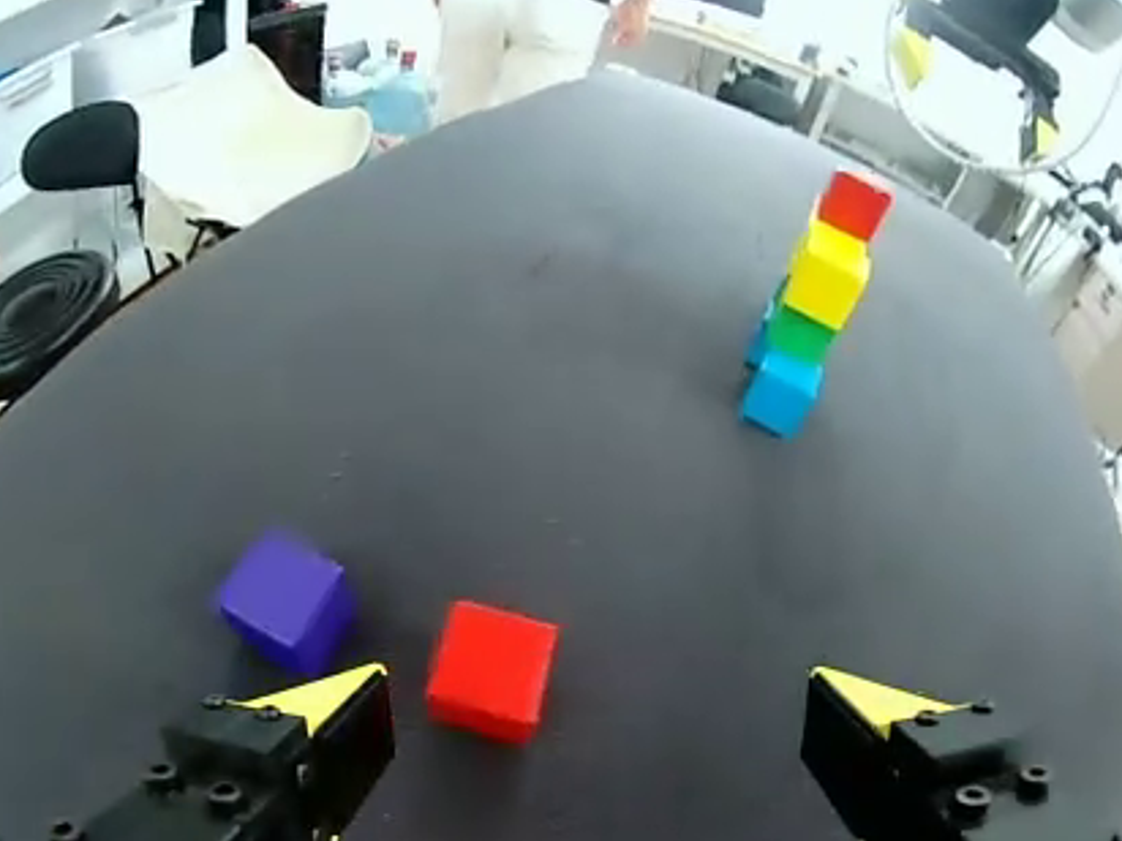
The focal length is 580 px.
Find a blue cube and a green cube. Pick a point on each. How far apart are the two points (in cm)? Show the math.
Blue cube: at (782, 387), depth ≈ 26.3 cm
Green cube: at (796, 333), depth ≈ 26.1 cm
Gap in the image plane ≈ 2.8 cm
Depth gap = 26.3 - 26.1 = 0.2 cm
Total distance = √(gap in the image plane² + depth gap²) = √(2.8² + 0.2²) = 2.8 cm
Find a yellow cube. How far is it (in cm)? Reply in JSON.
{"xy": [831, 265], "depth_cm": 22.6}
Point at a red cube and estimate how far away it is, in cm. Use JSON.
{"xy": [494, 651], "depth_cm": 15.3}
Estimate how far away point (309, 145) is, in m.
1.090
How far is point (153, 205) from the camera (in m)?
0.838
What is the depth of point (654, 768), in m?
0.168
